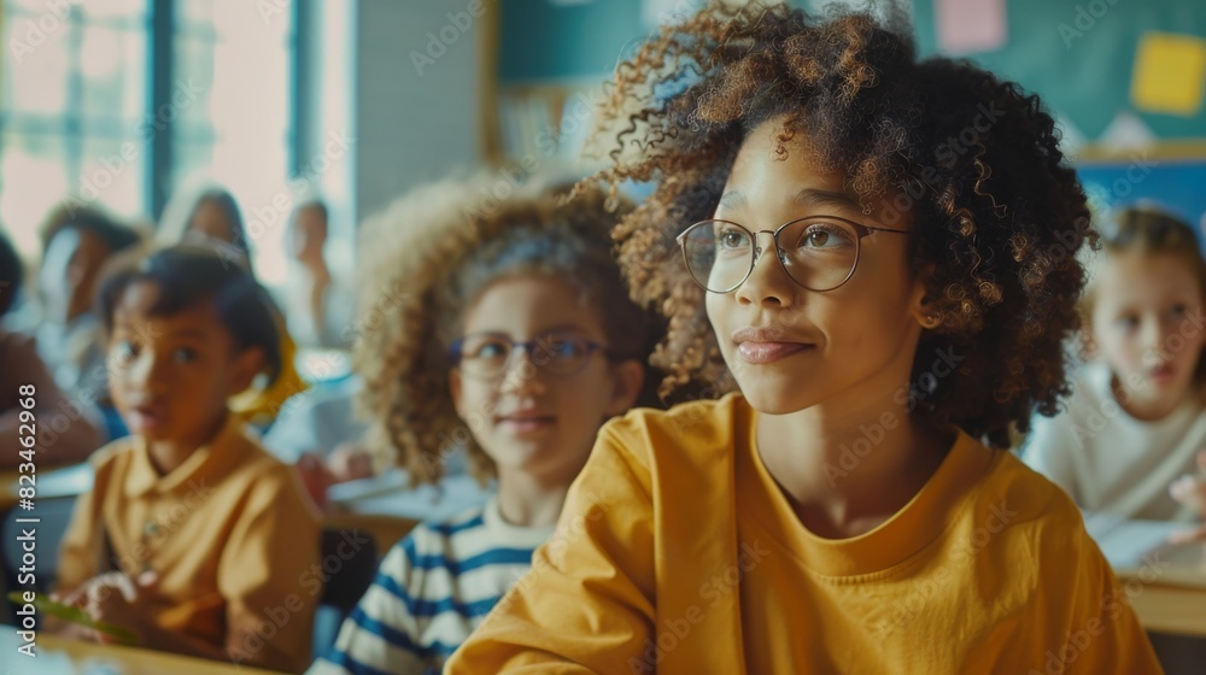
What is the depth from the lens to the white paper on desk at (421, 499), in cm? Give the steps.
Edge pixels: (328, 490), (489, 499)
True size parallel to the image plane ≈ 30.1 cm
Apparent size = √((489 − 328)² + (499 − 490)²) = 161 px
Focal length ≈ 1170 px
Depth = focal length × true size / apparent size = 1170 × 30.1 / 161 = 218.7 cm
